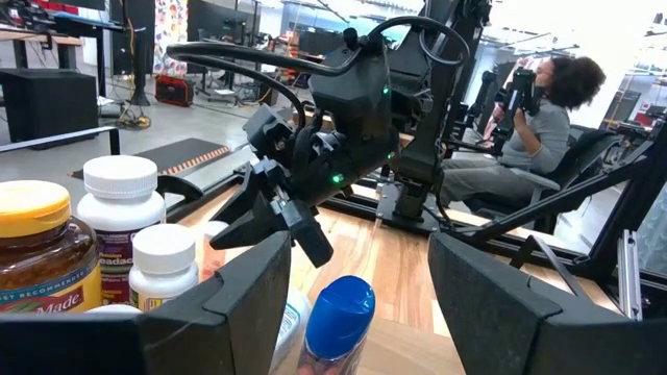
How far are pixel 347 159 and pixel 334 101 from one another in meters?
0.06

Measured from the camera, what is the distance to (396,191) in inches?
29.70

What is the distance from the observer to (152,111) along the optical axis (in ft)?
13.58

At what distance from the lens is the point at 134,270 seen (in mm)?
249

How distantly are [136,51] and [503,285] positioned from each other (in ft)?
14.69

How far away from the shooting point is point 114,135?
34.5cm

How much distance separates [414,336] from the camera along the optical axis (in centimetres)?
33.8

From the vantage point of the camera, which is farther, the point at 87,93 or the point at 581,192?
the point at 87,93

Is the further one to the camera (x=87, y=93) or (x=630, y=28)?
(x=630, y=28)

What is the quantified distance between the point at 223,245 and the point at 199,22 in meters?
5.58

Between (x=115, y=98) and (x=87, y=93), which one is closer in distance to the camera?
(x=87, y=93)

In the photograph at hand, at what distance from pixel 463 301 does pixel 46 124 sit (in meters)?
3.27

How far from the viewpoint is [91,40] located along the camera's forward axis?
3504mm

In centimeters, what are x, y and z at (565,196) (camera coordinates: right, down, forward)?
(39.2, 1.1, 57.0)

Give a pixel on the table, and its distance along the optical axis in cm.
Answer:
(401, 282), 49.4 cm

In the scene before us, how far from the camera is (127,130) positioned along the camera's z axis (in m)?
3.34

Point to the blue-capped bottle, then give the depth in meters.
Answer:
[339,313], 0.220 meters

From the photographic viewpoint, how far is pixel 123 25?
3549mm

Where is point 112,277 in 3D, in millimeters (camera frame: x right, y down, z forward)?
(-182, 71, 271)
